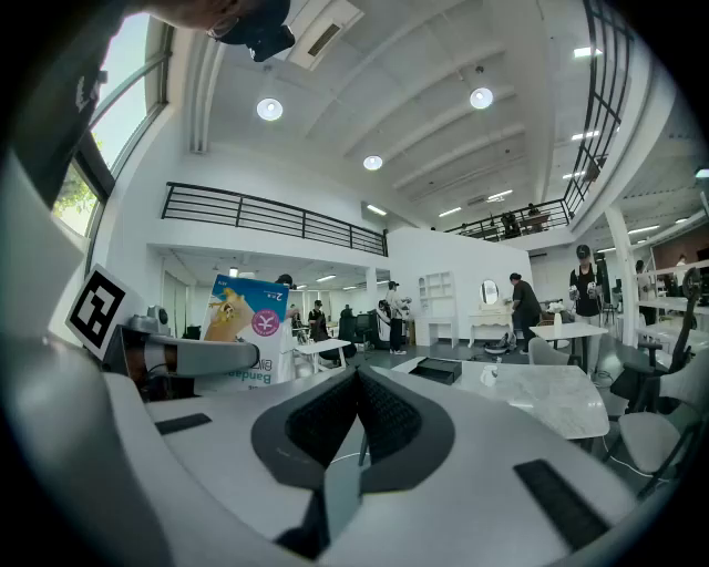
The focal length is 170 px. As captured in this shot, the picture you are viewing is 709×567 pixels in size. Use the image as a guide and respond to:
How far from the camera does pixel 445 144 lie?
438.0 centimetres

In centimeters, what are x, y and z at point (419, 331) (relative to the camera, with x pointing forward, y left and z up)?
(422.1, -164.4, -130.7)

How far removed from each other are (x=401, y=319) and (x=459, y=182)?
6.37 metres

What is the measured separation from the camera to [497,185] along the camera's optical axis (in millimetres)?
5534

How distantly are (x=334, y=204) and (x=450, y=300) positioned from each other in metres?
4.23

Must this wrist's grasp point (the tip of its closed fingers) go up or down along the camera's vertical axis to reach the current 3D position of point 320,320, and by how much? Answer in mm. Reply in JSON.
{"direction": "down", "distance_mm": 479}

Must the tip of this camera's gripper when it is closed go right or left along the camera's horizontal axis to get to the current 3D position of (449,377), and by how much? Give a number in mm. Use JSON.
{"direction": "right", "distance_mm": 505}

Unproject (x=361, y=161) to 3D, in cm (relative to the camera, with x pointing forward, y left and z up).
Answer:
(528.0, -13.5, 445.6)

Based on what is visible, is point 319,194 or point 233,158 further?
point 319,194

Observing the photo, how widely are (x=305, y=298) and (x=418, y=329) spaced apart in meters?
5.25

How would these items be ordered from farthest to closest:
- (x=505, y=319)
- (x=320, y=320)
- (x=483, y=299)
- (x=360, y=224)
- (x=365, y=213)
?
(x=365, y=213)
(x=360, y=224)
(x=483, y=299)
(x=505, y=319)
(x=320, y=320)

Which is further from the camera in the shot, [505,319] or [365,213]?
[365,213]

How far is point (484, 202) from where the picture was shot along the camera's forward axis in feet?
20.43

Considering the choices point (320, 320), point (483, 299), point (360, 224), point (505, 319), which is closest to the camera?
point (320, 320)

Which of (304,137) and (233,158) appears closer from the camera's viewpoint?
(233,158)

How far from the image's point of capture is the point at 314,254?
12.467ft

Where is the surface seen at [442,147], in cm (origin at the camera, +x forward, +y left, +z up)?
(454.5, -298.9, 478.9)

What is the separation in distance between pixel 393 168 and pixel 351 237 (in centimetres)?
366.0

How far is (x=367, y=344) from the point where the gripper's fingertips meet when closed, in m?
4.49

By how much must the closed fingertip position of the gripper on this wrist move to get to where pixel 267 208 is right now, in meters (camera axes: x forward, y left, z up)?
(3.180, 2.022, 1.723)

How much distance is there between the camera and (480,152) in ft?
14.04

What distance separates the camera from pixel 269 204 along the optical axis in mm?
3379

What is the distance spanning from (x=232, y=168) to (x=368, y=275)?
14.860ft

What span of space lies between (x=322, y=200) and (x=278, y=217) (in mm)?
1472

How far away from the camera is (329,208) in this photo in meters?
4.54

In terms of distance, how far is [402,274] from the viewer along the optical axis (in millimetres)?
5092

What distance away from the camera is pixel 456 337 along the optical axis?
12.178 feet
